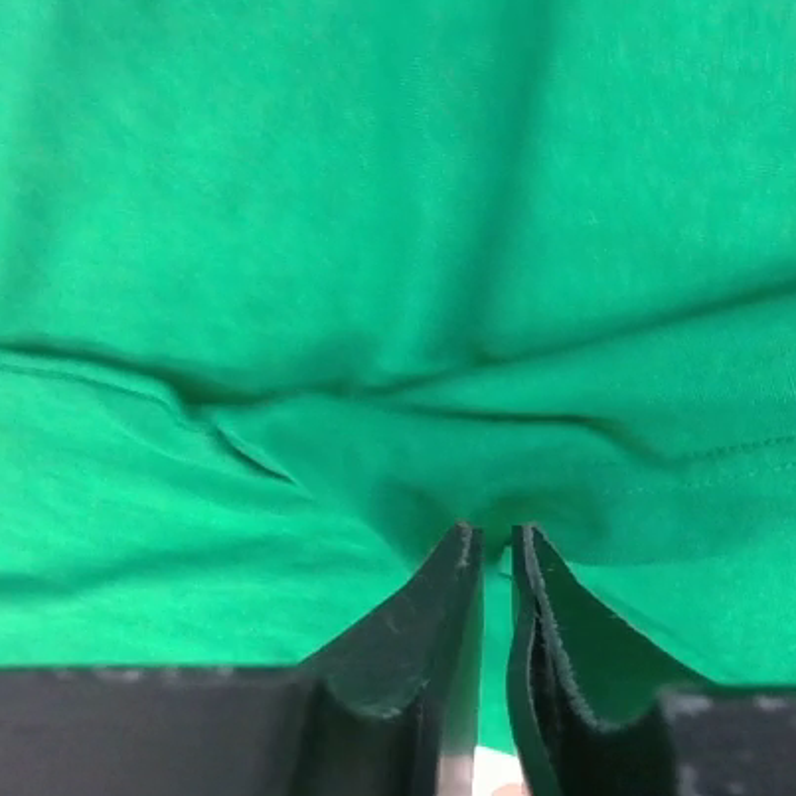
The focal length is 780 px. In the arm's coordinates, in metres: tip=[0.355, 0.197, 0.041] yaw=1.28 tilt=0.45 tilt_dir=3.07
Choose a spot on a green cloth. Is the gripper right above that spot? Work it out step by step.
Green cloth: pixel (486, 194)
Where the gripper would land: (505, 485)
Offset right in the image ~ -0.004 m
Offset up in the image ~ 0.060 m
Image right, in the arm's axes = (cos(yaw), sin(yaw)) = (cos(1.28), sin(1.28)) = (0.287, 0.958)
Image up, in the arm's axes = (-sin(yaw), cos(yaw)) = (-0.958, 0.287)
Move = offset right * image right + offset up * image up = -0.004 * (0.287, 0.958) + 0.060 * (-0.958, 0.287) = (-0.059, 0.013) m
New position = tip + move = (0.355, 0.197) + (-0.059, 0.013) = (0.296, 0.210) m
Distance to move = sqrt((-0.059)**2 + 0.013**2) = 0.060 m
Lined up (within 0.02 m)? 0.060 >= 0.02, so no
